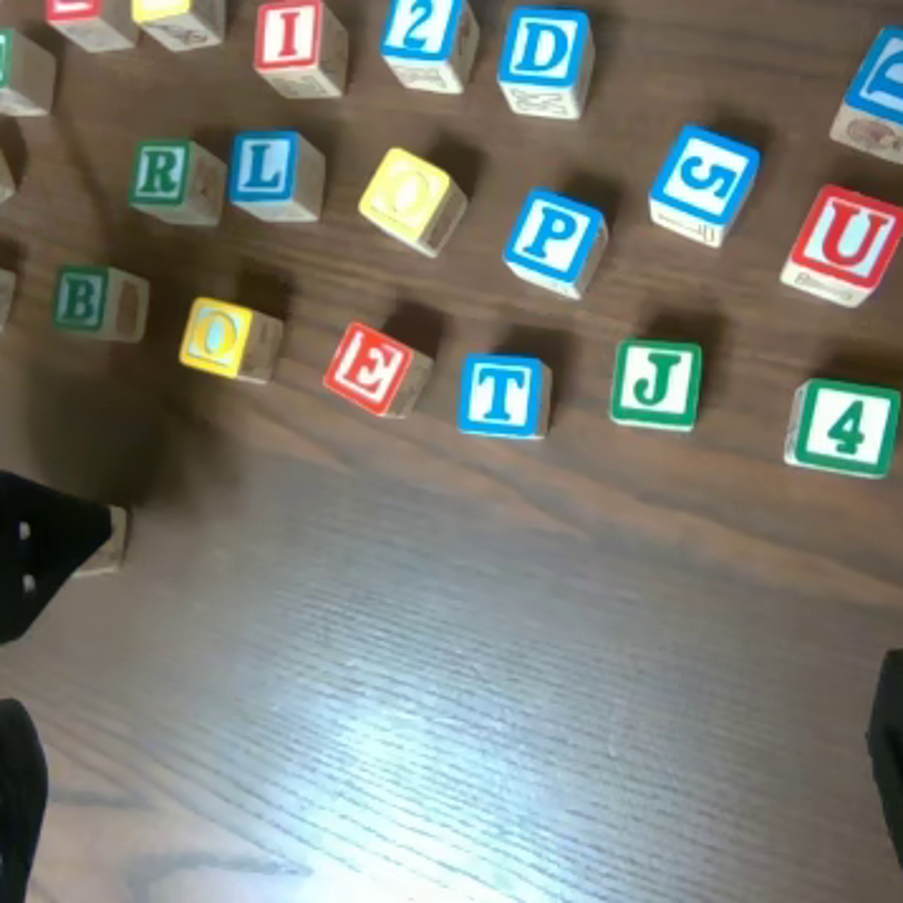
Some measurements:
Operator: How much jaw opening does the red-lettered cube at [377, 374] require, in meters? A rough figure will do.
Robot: 0.04 meters.
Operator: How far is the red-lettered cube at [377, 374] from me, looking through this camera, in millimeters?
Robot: 328 millimeters.
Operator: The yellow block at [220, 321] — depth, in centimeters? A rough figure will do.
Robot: 35 centimeters.
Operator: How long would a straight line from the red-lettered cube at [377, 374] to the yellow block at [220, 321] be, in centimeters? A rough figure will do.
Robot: 8 centimeters.
